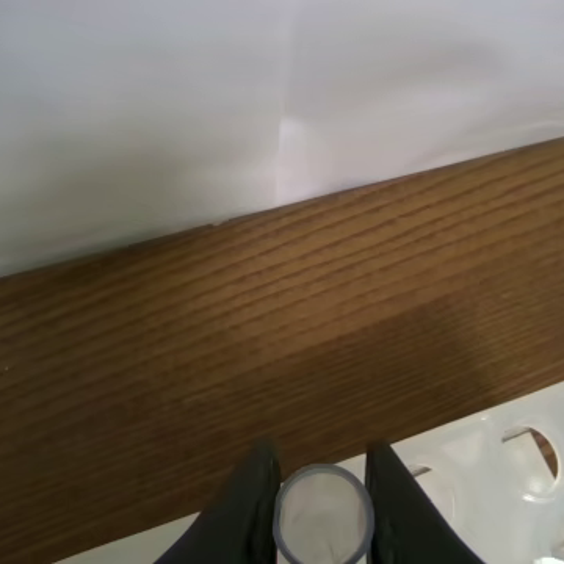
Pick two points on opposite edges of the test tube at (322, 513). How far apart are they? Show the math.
Real span ~ 1.4 cm
Opposite edges: (274, 513), (372, 513)
Apparent span = 372 - 274 = 98 px
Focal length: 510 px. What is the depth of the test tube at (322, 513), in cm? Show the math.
Depth = focal length * real span / apparent span = 510 * 1.4 / 98 = 7.3 cm
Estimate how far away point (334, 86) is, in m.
0.218
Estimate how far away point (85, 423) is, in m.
0.210
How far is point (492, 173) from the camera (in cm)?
30.0
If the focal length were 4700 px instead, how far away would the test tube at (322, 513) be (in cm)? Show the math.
Depth = focal length * real span / apparent span = 4700 * 1.4 / 98 = 67.1 cm
